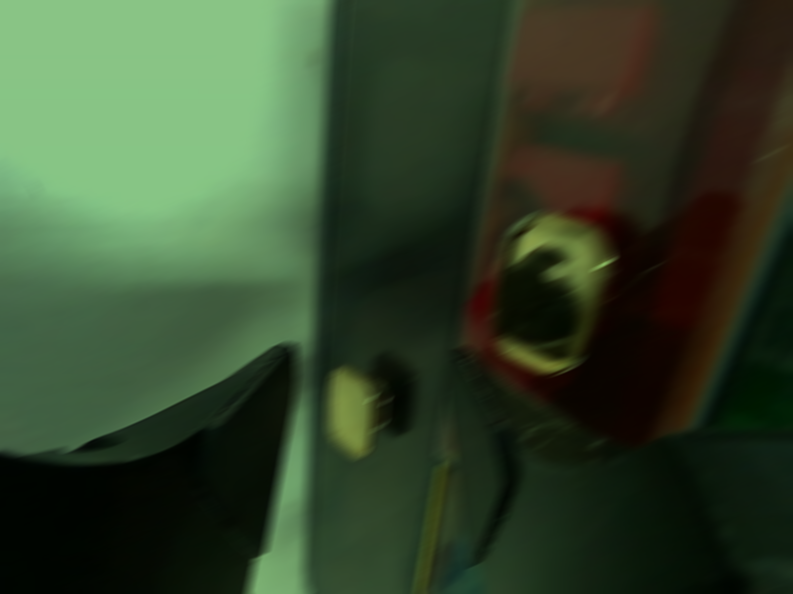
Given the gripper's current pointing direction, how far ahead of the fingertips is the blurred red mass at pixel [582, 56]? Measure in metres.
0.047 metres
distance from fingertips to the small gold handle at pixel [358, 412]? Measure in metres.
0.063 metres
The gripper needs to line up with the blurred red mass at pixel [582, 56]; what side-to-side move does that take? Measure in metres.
0.056 metres right
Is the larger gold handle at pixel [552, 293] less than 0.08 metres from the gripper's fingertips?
Yep
